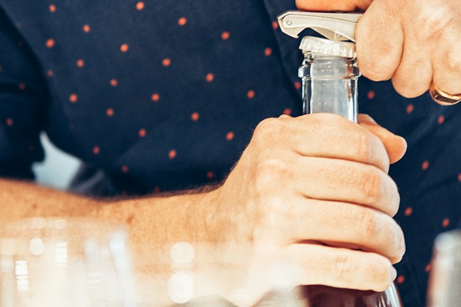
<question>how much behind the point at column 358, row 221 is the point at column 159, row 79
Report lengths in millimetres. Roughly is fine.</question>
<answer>226 mm</answer>
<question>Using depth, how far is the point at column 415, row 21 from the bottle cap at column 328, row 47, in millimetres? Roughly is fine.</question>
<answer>63 mm</answer>
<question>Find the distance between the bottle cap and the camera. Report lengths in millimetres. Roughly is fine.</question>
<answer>684 mm</answer>
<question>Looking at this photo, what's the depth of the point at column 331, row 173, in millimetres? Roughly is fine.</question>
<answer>711 mm</answer>
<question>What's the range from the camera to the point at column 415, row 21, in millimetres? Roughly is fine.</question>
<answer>714 mm</answer>
